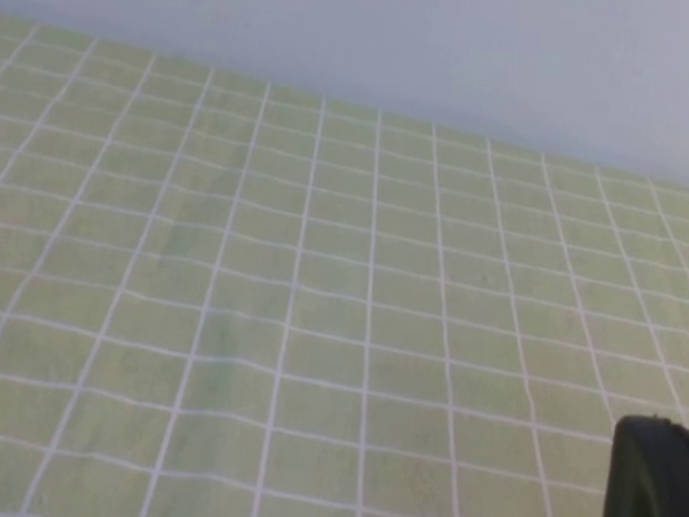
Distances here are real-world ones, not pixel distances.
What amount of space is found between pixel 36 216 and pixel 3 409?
160 millimetres

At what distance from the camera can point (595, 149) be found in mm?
772

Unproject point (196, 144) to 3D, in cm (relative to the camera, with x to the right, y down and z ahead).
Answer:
(-10.9, -8.4, 64.9)

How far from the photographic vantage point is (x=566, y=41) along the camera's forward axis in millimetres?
714

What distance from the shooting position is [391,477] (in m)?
0.43

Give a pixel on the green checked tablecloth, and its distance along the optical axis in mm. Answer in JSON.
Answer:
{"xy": [255, 301], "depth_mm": 518}

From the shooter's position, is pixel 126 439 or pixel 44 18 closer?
pixel 126 439

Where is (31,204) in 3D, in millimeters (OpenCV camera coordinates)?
(-194, -33, 547)

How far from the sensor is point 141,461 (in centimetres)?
40.6

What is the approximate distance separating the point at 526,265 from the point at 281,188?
181 millimetres

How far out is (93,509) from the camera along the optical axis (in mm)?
380

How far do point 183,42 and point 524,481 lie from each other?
1.592 feet

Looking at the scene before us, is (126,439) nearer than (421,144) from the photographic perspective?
Yes

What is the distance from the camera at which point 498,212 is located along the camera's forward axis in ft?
2.19

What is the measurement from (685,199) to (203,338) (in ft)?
1.53

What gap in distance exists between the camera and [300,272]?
0.55 m

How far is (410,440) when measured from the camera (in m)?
0.45

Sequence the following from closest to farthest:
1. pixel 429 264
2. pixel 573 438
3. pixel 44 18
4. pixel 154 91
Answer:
pixel 573 438
pixel 429 264
pixel 154 91
pixel 44 18
